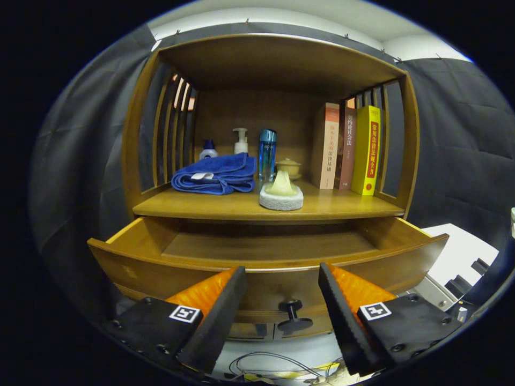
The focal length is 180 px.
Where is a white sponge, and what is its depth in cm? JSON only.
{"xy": [279, 202], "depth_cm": 28.2}
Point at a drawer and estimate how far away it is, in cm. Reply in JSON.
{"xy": [164, 252], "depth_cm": 30.7}
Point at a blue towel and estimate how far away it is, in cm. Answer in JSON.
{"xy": [232, 168], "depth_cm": 38.1}
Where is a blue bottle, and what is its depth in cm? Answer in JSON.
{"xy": [267, 134], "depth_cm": 50.4}
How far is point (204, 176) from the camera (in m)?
0.349
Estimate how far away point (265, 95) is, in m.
0.516
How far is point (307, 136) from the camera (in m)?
0.584
